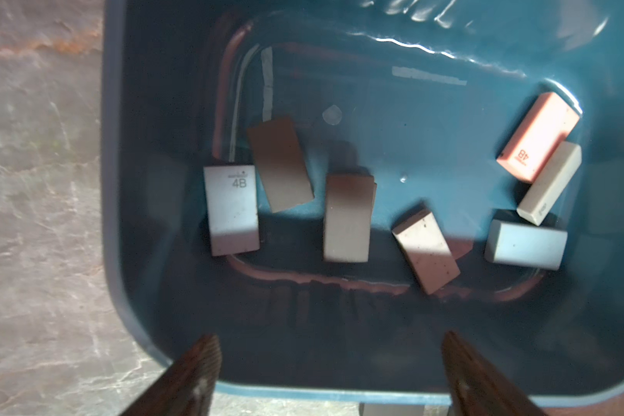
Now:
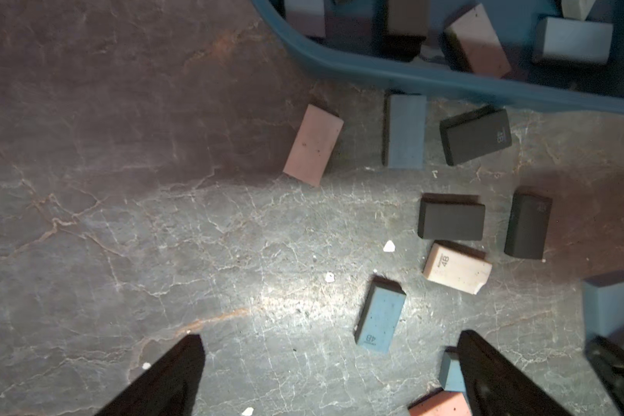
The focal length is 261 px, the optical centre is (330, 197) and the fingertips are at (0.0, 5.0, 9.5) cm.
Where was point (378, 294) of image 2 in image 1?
out of view
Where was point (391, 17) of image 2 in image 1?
[328, 248]
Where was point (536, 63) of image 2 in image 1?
[489, 262]
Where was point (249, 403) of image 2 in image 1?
out of view
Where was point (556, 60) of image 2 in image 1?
[509, 264]
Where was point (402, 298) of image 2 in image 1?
out of view
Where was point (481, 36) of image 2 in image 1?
[429, 244]
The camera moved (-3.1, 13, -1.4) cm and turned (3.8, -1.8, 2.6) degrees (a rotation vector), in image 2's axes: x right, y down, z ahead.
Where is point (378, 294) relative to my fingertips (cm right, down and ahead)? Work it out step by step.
Match in image 1: out of view, so can't triangulate
Depth ≈ 18.6 cm
Right of the camera ≈ 3.4 cm
Down from the camera ≈ 6.5 cm
Offset = (right, down, depth) - fingertips = (3.4, 6.5, 18.6) - (0.0, 5.0, 9.5) = (3.4, 1.5, 9.1) cm
Would closing now pinch that exact spot? no
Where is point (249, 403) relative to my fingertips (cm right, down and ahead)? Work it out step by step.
Match in image 1: out of view, so can't triangulate
Depth ≈ 19.6 cm
Right of the camera ≈ -6.1 cm
Down from the camera ≈ 14.5 cm
Offset = (right, down, depth) - fingertips = (-6.1, 14.5, 19.6) - (0.0, 5.0, 9.5) = (-6.1, 9.5, 10.1) cm
Would closing now pinch that exact spot? no
